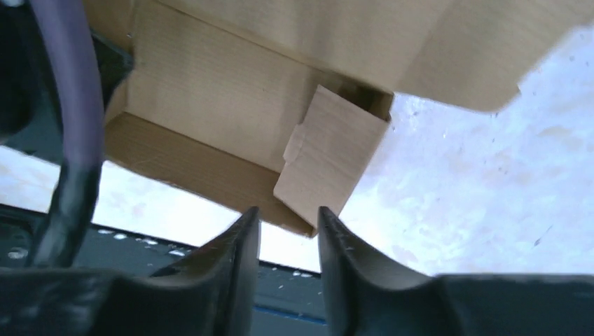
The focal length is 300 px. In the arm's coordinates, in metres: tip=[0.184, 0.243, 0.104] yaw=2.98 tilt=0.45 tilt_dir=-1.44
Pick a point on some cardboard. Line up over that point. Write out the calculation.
Cardboard: at (448, 52)
Going straight down, the gripper lands at: (302, 164)
Error right in the image ≈ 0.065 m
Error up in the image ≈ 0.073 m
Image right, in the arm's axes = (cos(yaw), sin(yaw)) = (cos(2.98), sin(2.98)) = (-0.987, 0.161)
Image up, in the arm's axes = (-sin(yaw), cos(yaw)) = (-0.161, -0.987)
Move = error right × image right + error up × image up = 0.065 × (-0.987, 0.161) + 0.073 × (-0.161, -0.987) = (-0.076, -0.062) m
Target = tip + move = (0.184, 0.243) + (-0.076, -0.062) = (0.108, 0.181) m
Distance to move = √((-0.076)² + (-0.062)²) = 0.098 m
Lined up before the move (within 0.02 m)? 0.098 ≥ 0.02, so no
